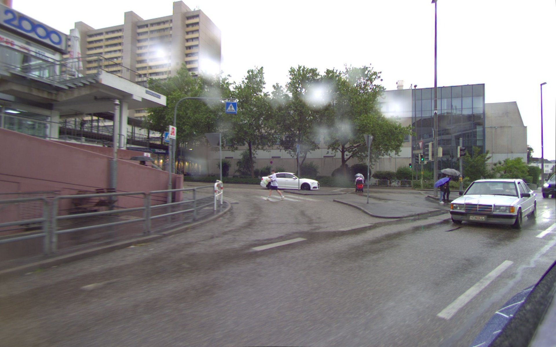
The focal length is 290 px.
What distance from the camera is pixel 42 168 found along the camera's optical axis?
809 centimetres

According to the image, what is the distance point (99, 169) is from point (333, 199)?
10.9 metres

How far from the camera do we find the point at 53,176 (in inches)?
329

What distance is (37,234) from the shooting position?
789 cm

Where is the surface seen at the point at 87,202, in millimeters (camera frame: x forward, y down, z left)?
(9349, 1017, 6068)

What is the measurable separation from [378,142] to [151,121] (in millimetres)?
32253

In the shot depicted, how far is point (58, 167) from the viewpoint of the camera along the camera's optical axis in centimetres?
850

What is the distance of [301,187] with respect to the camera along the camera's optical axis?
74.6 ft

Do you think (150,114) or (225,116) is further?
(150,114)

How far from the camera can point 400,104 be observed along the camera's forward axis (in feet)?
152

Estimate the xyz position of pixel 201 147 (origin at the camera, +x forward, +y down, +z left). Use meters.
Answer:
(50.58, -3.94, 12.75)

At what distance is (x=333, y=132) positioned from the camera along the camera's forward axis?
35.7 meters

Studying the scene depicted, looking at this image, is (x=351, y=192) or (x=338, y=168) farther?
(x=338, y=168)

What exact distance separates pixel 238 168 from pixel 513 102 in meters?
50.7

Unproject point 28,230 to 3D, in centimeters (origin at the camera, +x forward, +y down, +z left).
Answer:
(687, 139, 586)

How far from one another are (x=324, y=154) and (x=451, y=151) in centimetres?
1932

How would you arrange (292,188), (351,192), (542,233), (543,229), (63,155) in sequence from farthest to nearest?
(292,188) → (351,192) → (63,155) → (543,229) → (542,233)

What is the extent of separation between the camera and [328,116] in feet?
113

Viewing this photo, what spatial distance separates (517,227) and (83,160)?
1301 cm

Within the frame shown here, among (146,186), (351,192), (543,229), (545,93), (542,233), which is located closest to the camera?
(542,233)

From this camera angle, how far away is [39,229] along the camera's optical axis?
759 cm

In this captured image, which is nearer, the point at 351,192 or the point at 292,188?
the point at 351,192

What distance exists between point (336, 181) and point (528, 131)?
4056cm
